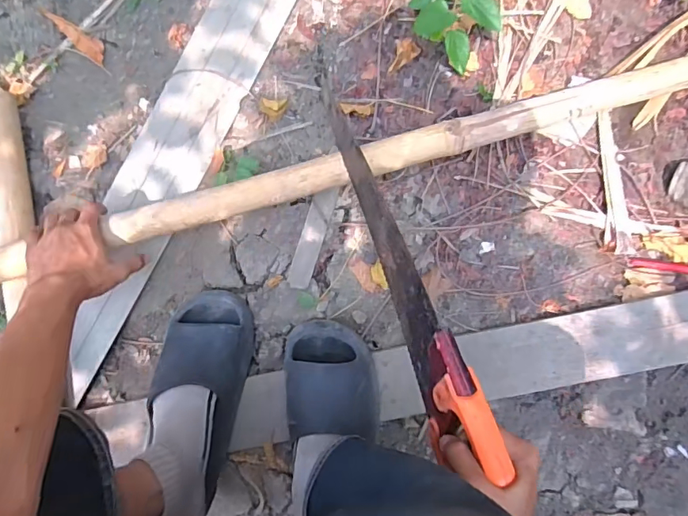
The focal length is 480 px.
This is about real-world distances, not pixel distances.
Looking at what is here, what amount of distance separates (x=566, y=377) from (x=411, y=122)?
1.386ft

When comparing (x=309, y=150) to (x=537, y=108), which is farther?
(x=309, y=150)

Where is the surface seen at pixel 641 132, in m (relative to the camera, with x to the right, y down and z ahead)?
(0.436, -0.184, 0.699)

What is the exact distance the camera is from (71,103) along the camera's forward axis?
0.707 metres

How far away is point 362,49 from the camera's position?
710 mm

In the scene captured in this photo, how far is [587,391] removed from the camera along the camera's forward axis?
65.7cm

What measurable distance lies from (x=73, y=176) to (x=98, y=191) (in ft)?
0.128

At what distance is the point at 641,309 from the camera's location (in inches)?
25.65

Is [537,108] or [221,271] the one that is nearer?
[537,108]

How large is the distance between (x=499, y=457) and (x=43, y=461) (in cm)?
36.1

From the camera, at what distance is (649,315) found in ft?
2.133

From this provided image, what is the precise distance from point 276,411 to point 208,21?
1.869ft

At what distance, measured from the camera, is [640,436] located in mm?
640

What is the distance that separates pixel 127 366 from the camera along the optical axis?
68.8 centimetres

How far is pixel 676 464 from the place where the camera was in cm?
64.7

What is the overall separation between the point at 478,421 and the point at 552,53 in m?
0.563

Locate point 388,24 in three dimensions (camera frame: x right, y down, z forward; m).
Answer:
(0.066, -0.348, 0.710)

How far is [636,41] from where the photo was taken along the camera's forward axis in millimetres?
704

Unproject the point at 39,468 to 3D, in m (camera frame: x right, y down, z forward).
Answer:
(-0.217, 0.150, 0.339)

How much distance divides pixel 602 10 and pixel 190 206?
0.665m
